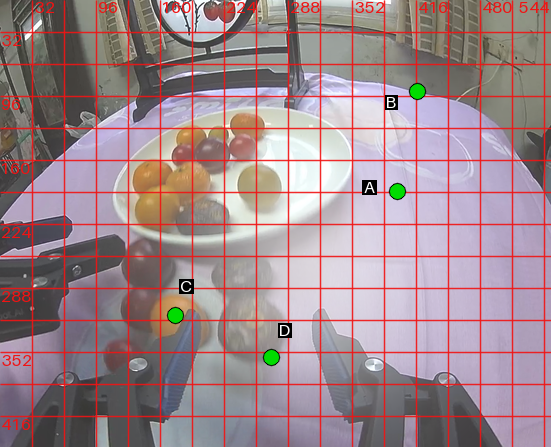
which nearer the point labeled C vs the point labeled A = The point labeled C.
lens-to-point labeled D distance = 14.8 cm.
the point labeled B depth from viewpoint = 85.1 cm.
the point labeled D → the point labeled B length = 111.9 cm.
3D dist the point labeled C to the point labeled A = 23.6 cm.
